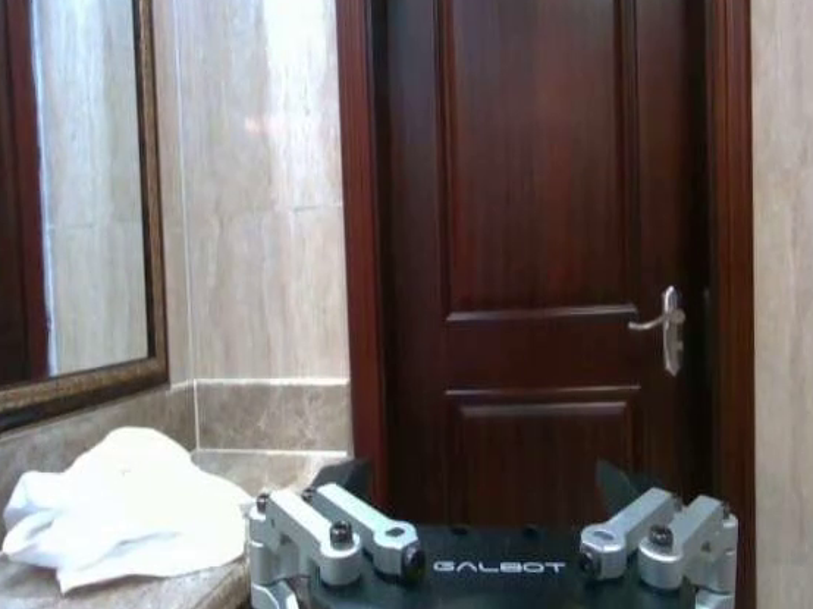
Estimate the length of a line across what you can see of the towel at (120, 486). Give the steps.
Real size ≈ 20.2 cm
Endpoints: (113, 430), (133, 575)
Size in pixels = √((133 − 113)² + (575 − 430)²) = 146 px
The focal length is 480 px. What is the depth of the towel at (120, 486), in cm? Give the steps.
Depth = focal length × real size ÷ size in pixels = 480 × 20.2 ÷ 146 = 66.4 cm
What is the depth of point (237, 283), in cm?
109.9
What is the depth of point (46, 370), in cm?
110.6
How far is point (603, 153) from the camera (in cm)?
108.7
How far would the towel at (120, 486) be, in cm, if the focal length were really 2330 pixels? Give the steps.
Depth = focal length × real size ÷ size in pixels = 2330 × 20.2 ÷ 146 = 322.4 cm
